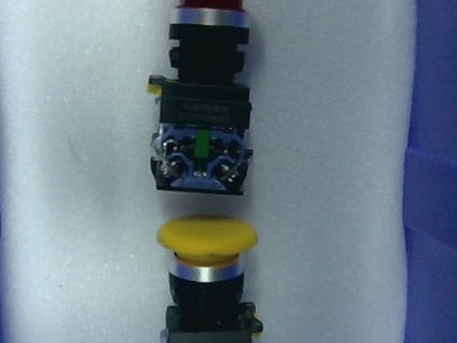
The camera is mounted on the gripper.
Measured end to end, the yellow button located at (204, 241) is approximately 3.7 cm.
